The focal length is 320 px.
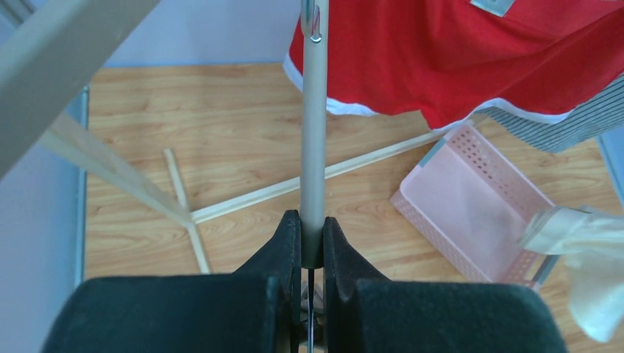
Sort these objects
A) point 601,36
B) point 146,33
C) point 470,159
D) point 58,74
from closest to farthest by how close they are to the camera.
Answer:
1. point 58,74
2. point 601,36
3. point 146,33
4. point 470,159

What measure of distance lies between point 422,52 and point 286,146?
354mm

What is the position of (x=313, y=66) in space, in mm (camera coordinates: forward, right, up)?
(128, -2, 46)

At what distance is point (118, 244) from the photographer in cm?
52.4

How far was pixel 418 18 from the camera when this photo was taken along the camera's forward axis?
0.273 metres

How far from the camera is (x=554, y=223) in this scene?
39.9cm

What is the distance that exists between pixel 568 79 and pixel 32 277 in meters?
0.699

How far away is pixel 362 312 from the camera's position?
3.4 centimetres

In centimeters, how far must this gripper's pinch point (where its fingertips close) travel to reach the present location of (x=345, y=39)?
21.6

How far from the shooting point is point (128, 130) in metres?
0.577

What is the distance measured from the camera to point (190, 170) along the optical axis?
0.577m

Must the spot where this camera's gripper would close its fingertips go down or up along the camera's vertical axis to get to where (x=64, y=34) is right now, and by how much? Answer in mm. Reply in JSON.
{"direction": "up", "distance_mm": 67}

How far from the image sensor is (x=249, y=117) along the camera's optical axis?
0.625 metres

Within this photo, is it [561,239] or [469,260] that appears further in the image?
[469,260]

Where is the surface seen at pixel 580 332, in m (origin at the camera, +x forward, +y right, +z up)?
(0.622, 0.522, -0.302)

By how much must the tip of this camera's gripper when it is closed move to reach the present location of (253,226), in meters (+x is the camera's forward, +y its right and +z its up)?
(0.421, -0.114, -0.065)

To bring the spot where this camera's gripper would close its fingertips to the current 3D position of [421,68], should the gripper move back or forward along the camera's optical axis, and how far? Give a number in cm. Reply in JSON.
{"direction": "forward", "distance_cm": 19.2}

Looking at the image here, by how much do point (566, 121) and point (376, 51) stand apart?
29.9cm

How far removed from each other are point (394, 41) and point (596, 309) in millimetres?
381

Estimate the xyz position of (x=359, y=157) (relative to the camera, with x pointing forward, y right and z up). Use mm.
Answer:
(594, 78, 42)

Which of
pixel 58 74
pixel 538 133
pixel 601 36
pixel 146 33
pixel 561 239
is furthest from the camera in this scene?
pixel 146 33

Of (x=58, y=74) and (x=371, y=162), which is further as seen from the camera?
(x=371, y=162)

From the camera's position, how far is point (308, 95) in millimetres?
128

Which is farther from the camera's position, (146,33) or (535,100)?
(146,33)

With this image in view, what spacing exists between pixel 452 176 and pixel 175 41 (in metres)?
0.599

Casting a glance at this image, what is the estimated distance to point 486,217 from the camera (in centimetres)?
65.2

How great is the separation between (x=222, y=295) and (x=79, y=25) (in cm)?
12.3
